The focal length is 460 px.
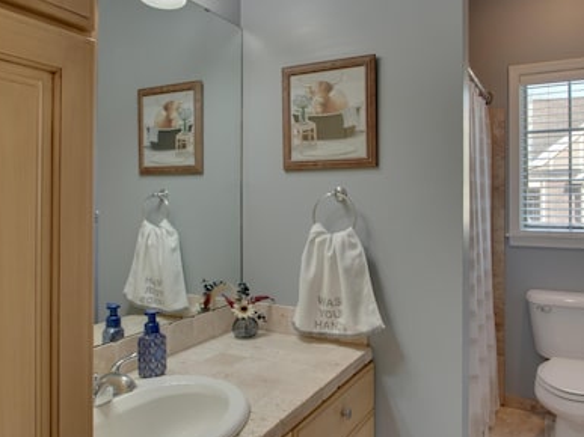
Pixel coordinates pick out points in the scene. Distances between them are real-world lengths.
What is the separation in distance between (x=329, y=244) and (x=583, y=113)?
6.51 ft

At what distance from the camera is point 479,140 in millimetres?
2186

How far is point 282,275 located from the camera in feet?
6.11

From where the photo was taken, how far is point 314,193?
1774mm

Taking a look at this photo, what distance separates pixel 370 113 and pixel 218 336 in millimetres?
1029

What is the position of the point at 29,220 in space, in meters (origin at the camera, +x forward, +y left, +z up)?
(0.60, 0.32, 0.00)

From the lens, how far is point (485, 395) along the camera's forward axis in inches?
88.9

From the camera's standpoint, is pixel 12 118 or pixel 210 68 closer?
pixel 12 118

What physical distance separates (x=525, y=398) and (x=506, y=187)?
1319mm

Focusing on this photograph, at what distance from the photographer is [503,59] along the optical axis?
276 cm

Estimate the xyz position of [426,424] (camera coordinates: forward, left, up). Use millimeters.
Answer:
(1611, -471, -711)

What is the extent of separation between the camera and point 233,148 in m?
1.88

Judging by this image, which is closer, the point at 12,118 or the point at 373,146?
the point at 12,118

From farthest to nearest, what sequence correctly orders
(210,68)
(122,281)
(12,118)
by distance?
(210,68)
(122,281)
(12,118)

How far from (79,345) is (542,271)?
9.01 ft

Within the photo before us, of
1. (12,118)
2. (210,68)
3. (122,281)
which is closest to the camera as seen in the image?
(12,118)

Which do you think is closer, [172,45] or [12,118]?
[12,118]

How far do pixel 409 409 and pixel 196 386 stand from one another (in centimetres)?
77

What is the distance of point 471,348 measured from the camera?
1944mm

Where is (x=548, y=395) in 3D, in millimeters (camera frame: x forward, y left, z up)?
(2202, -1252, -859)

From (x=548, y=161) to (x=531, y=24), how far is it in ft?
2.81

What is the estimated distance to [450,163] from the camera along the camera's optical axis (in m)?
1.52

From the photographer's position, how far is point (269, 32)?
1.84 metres
